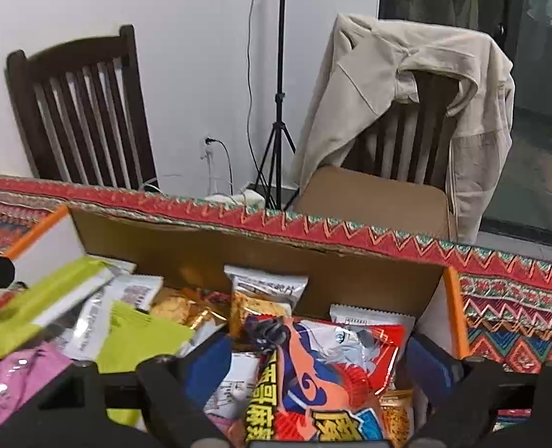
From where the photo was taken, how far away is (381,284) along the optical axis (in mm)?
238

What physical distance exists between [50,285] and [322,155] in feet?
2.69

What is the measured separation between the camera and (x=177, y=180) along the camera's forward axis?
50.31 inches

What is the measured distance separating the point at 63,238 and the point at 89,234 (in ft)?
0.08

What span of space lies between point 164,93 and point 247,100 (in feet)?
1.66

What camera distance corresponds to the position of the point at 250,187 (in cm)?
176.2

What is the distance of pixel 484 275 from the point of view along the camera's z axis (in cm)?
30.7

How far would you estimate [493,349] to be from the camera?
23.3 centimetres

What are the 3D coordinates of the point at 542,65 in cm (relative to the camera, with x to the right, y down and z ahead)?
(138.3, -89.9, 146.5)

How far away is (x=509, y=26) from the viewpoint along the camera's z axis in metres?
1.18

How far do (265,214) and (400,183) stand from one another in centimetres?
65.8

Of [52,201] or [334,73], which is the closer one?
[52,201]

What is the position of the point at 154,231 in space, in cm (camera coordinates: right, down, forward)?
(-9.5, 0.5, 27.8)

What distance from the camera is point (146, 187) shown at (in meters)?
1.03

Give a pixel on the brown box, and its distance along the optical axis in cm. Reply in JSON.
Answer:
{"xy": [269, 254], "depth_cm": 25.4}

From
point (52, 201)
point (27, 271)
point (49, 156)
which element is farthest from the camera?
point (49, 156)

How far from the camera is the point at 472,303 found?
10.93 inches

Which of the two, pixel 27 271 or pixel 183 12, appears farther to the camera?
pixel 183 12
